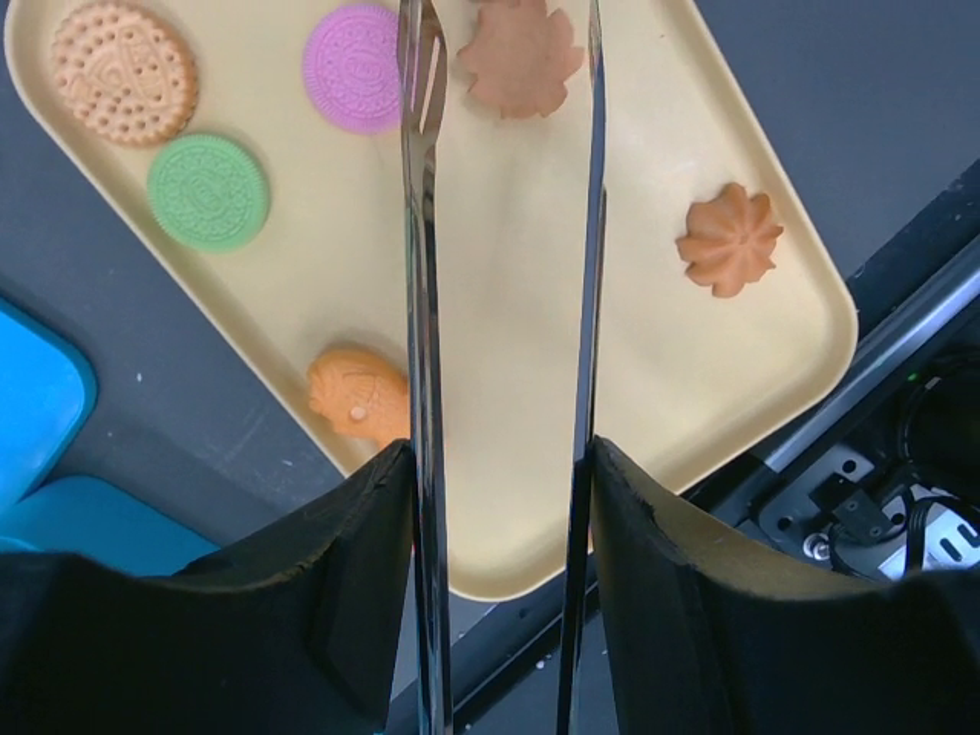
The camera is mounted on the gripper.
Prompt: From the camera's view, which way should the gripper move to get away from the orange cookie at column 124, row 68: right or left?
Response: Right

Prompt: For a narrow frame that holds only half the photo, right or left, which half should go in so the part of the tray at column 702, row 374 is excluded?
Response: Left

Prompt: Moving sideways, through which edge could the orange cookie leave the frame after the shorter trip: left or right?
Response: Left

